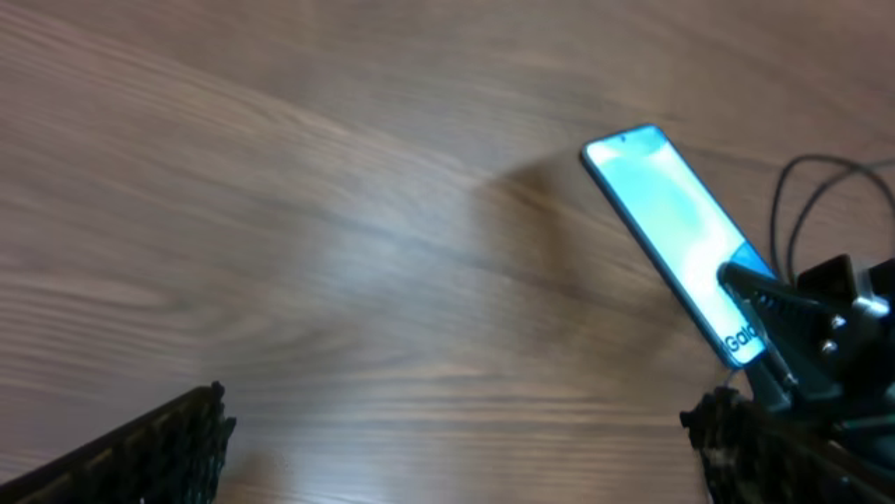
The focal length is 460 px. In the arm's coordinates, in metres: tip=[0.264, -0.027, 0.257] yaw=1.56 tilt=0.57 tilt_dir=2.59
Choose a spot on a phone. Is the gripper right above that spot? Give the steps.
Phone: at (688, 235)
Where the gripper would land: (337, 302)
Gap right in the picture ≈ 0.198 m
Gap up in the picture ≈ 0.050 m
Picture right, in the arm's axes = (cos(yaw), sin(yaw)) = (cos(1.56), sin(1.56)) = (0.011, 1.000)
Picture up, in the arm's axes = (-sin(yaw), cos(yaw)) = (-1.000, 0.011)
Move = gap right * picture right + gap up * picture up = 0.198 * (0.011, 1.000) + 0.050 * (-1.000, 0.011) = (-0.048, 0.199) m
Goal = tip + move = (0.264, -0.027) + (-0.048, 0.199) = (0.216, 0.172) m
Distance to move = sqrt((-0.048)^2 + 0.199^2) = 0.205 m
Lined up (within 0.02 m)? 0.205 >= 0.02, so no
